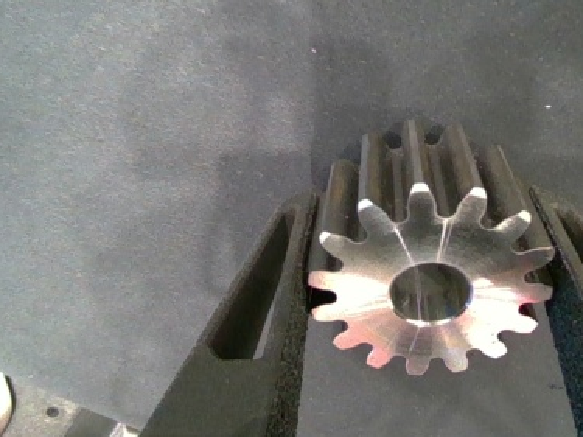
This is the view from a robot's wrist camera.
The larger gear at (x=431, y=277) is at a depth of 0.105 m.
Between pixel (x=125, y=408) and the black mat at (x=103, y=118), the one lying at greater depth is pixel (x=125, y=408).
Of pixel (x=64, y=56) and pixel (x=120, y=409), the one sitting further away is pixel (x=120, y=409).
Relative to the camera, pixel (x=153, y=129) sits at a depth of 0.136 m.
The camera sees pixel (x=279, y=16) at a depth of 0.114 m.
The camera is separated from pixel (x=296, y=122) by 0.126 m.
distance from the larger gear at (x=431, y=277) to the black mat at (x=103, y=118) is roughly 0.091 m
